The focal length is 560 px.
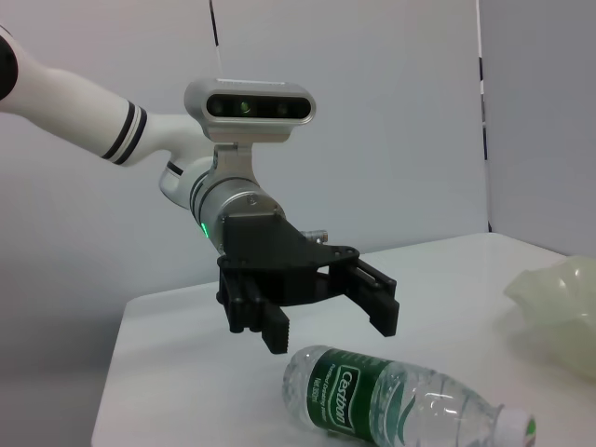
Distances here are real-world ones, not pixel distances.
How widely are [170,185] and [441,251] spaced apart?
19.22 inches

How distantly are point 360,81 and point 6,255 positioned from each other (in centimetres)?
57.4

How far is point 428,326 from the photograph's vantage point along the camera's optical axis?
1.972 feet

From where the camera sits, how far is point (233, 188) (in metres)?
0.425

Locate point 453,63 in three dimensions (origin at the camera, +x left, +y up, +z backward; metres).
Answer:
(-0.231, 0.250, -0.881)

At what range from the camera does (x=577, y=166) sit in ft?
2.376

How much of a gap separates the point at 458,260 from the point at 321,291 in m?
0.498

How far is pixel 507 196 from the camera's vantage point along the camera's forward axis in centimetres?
88.6

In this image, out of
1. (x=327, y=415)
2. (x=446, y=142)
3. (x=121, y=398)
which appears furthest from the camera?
(x=446, y=142)

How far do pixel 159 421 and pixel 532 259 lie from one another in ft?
1.765

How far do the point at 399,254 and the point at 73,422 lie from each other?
0.564 meters

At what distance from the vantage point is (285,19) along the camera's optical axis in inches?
32.59

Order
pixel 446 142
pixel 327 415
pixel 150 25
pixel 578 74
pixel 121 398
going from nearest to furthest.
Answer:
pixel 327 415, pixel 121 398, pixel 578 74, pixel 150 25, pixel 446 142

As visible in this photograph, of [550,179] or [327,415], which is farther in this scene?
[550,179]

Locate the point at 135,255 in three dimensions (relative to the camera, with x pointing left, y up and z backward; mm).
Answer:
(253, -46, -849)

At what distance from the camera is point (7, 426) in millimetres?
853

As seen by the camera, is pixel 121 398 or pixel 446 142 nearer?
pixel 121 398

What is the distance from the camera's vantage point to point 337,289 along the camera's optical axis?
0.366 metres

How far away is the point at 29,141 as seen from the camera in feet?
2.566

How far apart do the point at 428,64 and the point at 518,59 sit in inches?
5.25

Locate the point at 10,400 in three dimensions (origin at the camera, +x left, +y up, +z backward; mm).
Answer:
(436, -262, -846)

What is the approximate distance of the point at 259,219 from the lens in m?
0.401

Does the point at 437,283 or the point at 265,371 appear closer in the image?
the point at 265,371
